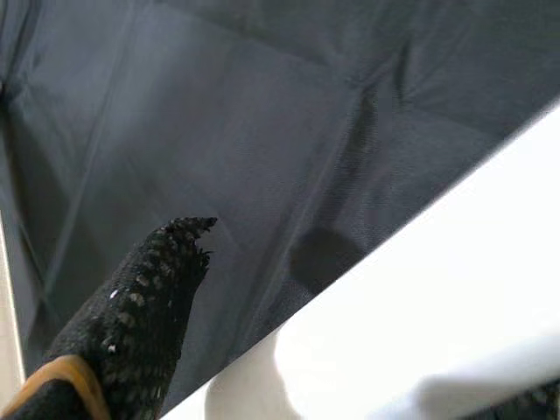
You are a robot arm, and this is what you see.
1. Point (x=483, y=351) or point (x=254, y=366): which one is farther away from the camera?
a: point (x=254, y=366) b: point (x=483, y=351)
a
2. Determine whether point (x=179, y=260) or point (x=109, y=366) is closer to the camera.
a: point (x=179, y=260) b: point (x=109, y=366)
b
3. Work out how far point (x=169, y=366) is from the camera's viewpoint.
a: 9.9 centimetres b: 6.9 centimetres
b
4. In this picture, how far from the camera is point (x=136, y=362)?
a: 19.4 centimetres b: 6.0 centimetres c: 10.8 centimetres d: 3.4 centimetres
b
